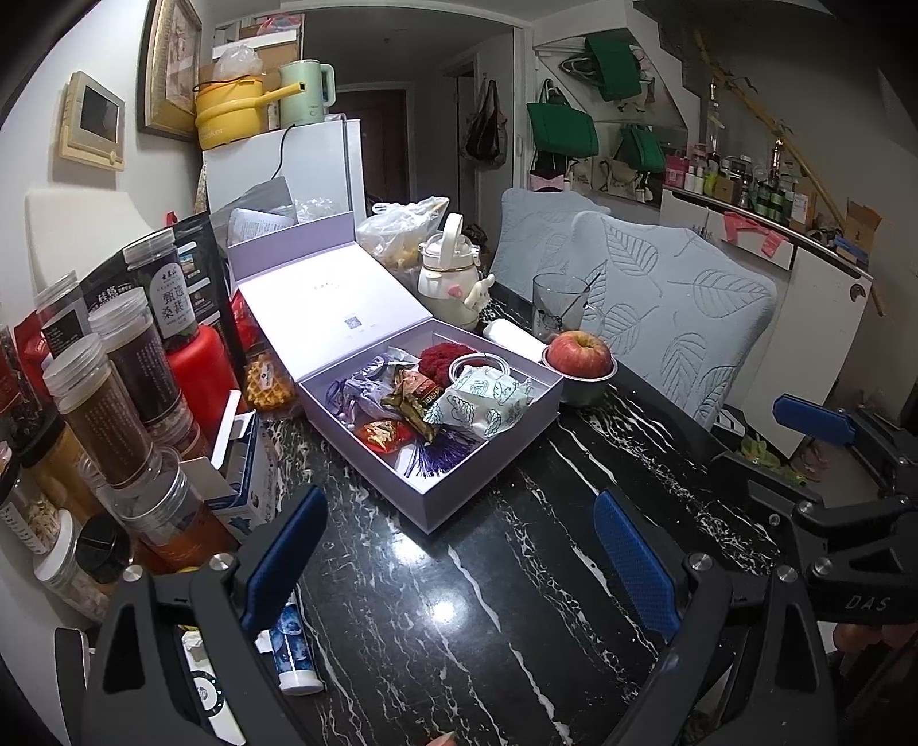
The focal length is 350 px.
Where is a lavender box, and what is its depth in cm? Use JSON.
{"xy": [326, 304], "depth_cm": 46.0}
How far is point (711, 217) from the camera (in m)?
1.172
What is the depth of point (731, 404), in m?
1.341
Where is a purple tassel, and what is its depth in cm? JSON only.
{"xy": [451, 446], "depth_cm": 36.4}
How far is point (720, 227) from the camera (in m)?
1.143
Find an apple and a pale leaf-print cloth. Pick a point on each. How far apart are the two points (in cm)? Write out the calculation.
Apple: pixel (578, 353), depth ≈ 38.8 cm
Pale leaf-print cloth: pixel (486, 402), depth ≈ 32.2 cm
Offset in the image plane ≈ 12.5 cm
Depth offset = 38.8 − 32.2 = 6.6 cm
Straight-line distance = √(offset in the image plane² + depth offset²) = √(12.5² + 6.6²) = 14.1 cm
